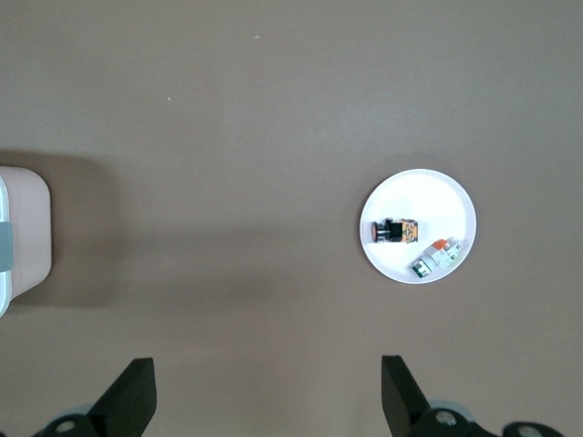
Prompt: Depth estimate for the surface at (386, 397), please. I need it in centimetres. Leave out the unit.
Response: 13.6

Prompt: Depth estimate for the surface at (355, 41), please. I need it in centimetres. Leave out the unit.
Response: 59.4

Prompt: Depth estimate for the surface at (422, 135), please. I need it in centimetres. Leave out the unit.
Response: 61.1

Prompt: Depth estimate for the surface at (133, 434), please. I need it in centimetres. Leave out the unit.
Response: 12.9

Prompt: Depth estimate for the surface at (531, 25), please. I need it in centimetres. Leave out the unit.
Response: 58.7

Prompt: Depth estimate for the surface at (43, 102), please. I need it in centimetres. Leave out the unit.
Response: 61.3

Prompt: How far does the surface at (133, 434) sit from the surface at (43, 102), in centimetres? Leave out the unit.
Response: 64.7

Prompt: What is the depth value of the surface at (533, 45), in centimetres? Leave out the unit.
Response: 59.1

